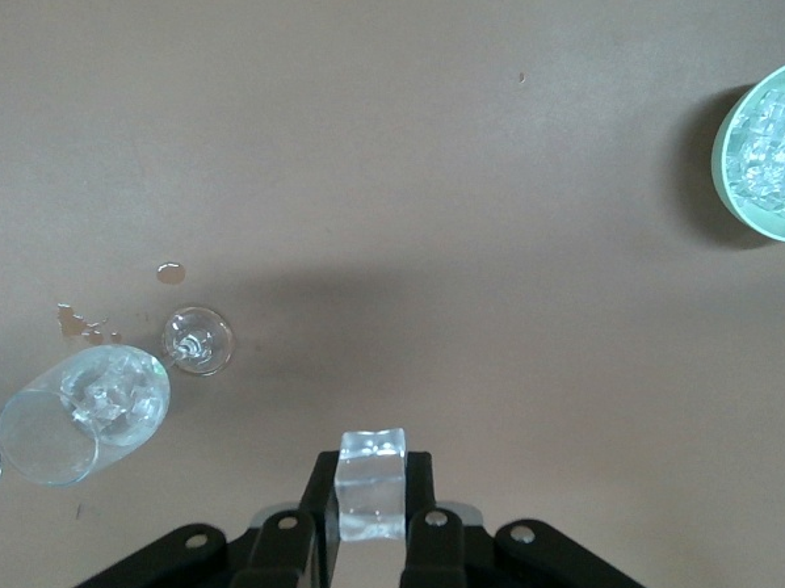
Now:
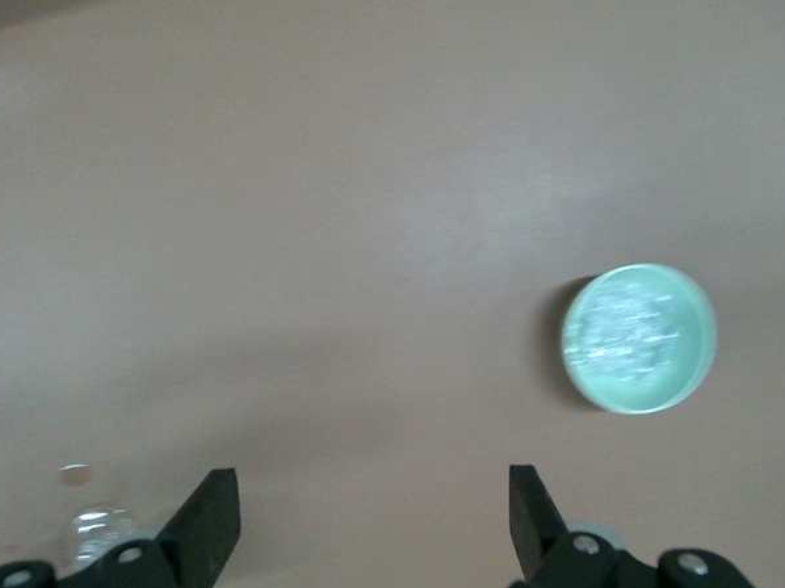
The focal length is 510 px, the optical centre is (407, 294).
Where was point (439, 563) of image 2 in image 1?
[532, 397]
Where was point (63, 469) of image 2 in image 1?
[159, 267]
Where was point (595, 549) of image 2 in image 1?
on the gripper
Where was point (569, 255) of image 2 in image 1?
[730, 55]
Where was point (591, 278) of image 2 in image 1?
[754, 86]
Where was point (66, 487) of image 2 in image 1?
[162, 284]
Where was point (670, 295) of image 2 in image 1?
out of view
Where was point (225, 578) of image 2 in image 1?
[313, 388]
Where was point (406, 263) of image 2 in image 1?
[529, 57]
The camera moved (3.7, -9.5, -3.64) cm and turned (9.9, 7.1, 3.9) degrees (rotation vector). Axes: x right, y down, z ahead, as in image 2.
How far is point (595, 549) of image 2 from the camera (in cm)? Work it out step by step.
In image 1: it moves with the camera, so can't triangulate
Estimated depth ≈ 10.4 cm
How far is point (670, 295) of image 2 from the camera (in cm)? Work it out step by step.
In image 1: out of view, so can't triangulate
Estimated depth ≈ 47.4 cm
